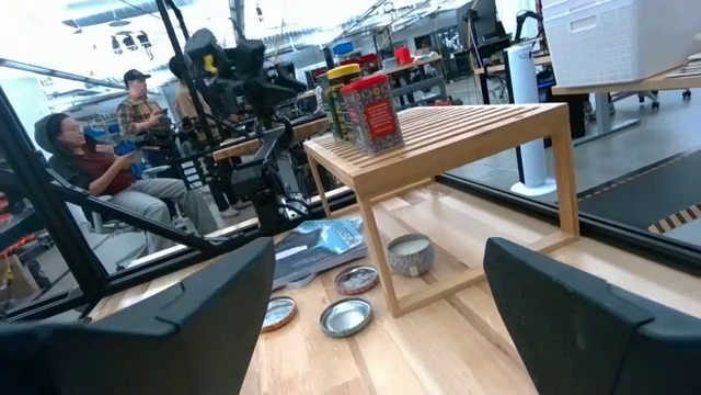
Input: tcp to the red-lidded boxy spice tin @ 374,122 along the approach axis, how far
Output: 0.299 m.
